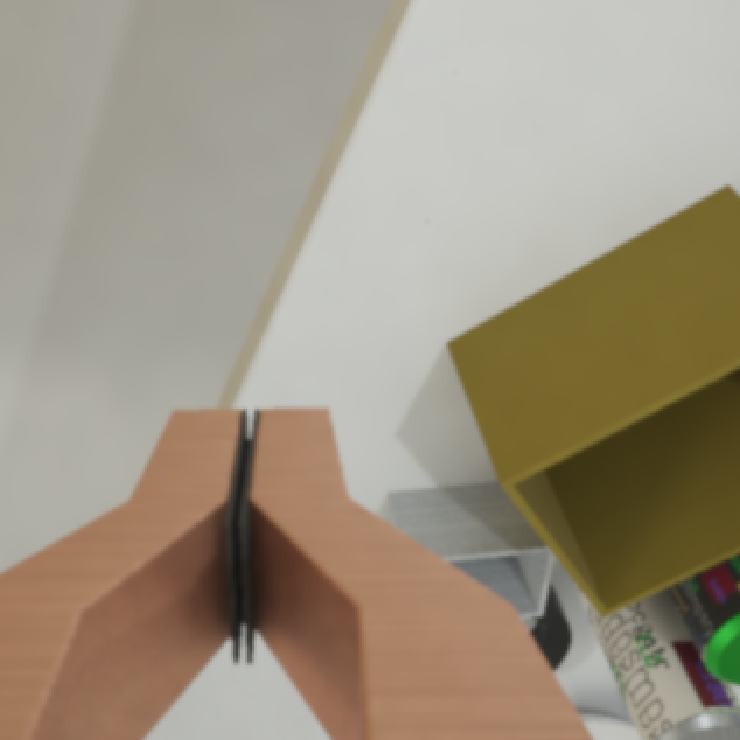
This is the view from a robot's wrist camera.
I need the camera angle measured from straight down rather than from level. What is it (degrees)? 40 degrees
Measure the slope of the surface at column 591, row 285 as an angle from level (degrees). 90 degrees
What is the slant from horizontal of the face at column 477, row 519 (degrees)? 90 degrees
